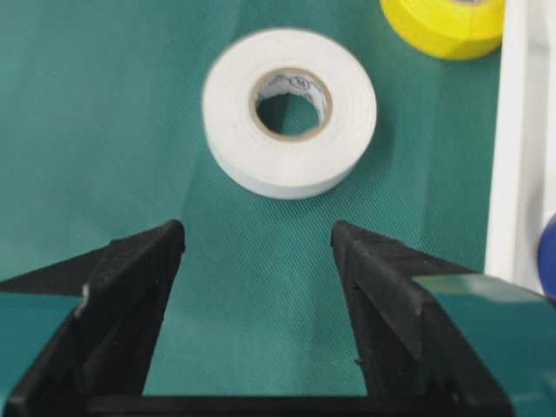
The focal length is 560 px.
- How far does pixel (x=551, y=248) sit from pixel (x=219, y=293)? Give it in cm. Number only.
= 14.3
- What distance separates pixel (x=89, y=233) from the camera? Give it in cm. Number only.
= 24.1
- What distance is there between pixel (x=14, y=387) and pixel (x=292, y=94)? Give it in cm. Number only.
= 21.3
- Between pixel (x=219, y=293) and pixel (x=539, y=109), which is further from where the shot was taken?
= pixel (x=539, y=109)
- Which is closer to where the photo was taken from, pixel (x=292, y=94) or pixel (x=14, y=387)?
= pixel (x=14, y=387)
- So how far away from us is pixel (x=551, y=248) in this picture? Give it in cm. Number only.
= 24.0
- Find the depth of pixel (x=405, y=324). Give it in cm. Number only.
= 10.0
